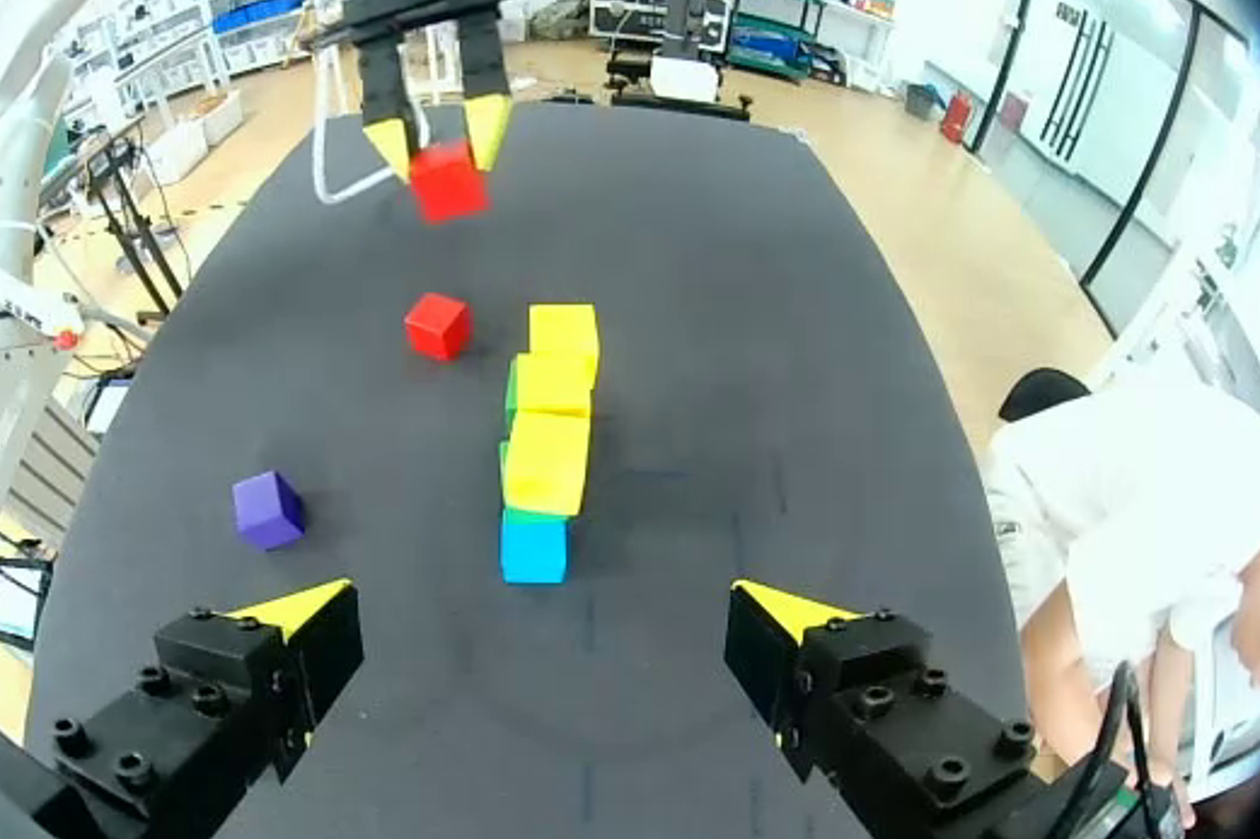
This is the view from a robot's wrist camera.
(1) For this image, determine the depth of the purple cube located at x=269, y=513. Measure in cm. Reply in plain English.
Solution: The depth of the purple cube located at x=269, y=513 is 23.3cm.
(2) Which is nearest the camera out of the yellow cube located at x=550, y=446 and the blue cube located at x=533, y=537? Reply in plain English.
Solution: Between the yellow cube located at x=550, y=446 and the blue cube located at x=533, y=537, the one closer to the camera is the yellow cube.
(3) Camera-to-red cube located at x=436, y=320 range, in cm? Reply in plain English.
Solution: Measured from the camera, the red cube located at x=436, y=320 is 31.6cm away.
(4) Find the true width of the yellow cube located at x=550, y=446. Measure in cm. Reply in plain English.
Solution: The physical width of the yellow cube located at x=550, y=446 comes out to 3.0cm.
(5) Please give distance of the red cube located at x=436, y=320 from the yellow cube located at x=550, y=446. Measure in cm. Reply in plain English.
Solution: distance from the red cube located at x=436, y=320 to the yellow cube located at x=550, y=446 is roughly 15.8cm
